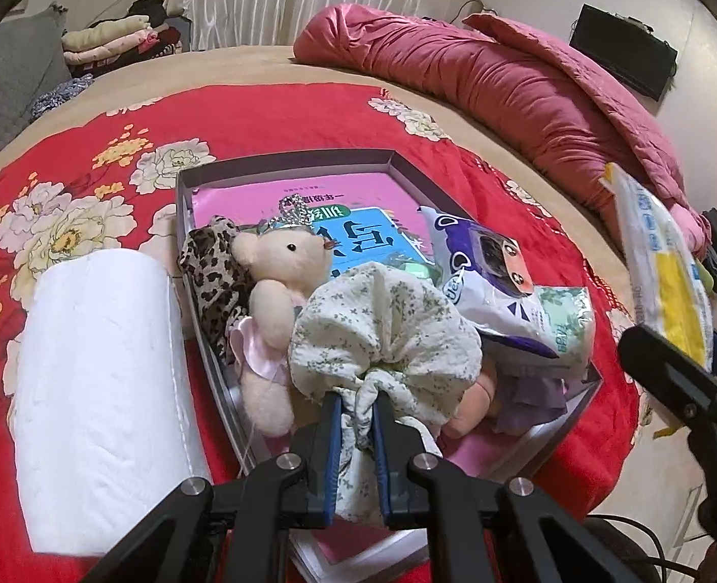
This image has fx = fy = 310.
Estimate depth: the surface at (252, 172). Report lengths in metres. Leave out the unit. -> 0.261
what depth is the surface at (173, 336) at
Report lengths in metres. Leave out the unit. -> 0.115
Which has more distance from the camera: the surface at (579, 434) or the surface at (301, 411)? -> surface at (579, 434)
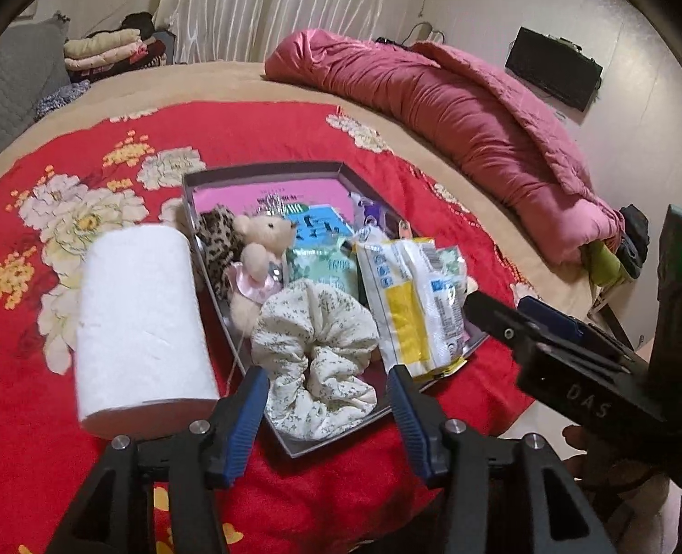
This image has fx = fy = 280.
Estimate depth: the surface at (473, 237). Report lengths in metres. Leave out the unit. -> 0.414
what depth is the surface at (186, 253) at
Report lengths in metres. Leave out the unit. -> 0.173
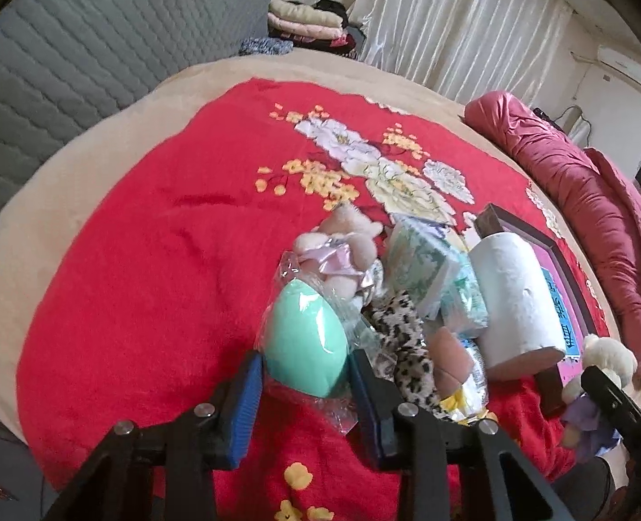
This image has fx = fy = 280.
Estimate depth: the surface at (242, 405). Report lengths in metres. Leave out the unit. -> 0.074
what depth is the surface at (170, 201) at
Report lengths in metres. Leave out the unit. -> 0.234
